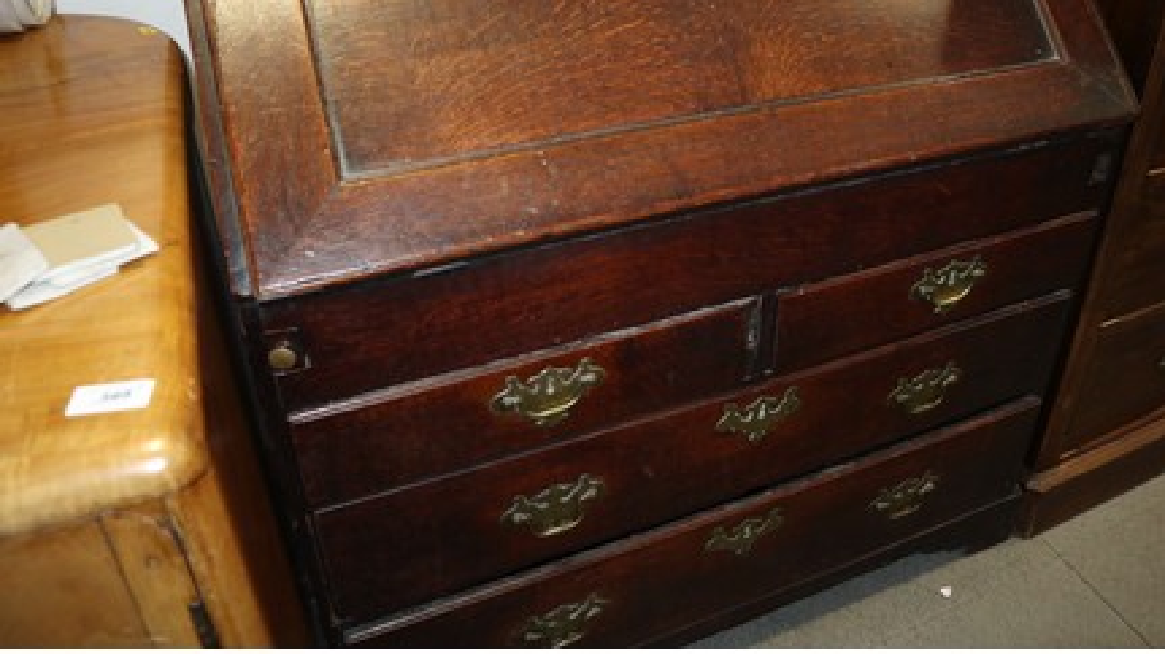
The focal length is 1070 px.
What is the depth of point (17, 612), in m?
0.738
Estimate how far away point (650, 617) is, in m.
1.301
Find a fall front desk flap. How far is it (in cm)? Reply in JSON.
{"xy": [604, 17], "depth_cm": 106.7}
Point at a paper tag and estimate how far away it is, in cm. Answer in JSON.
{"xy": [109, 398], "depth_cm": 72.8}
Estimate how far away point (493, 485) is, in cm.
108.9
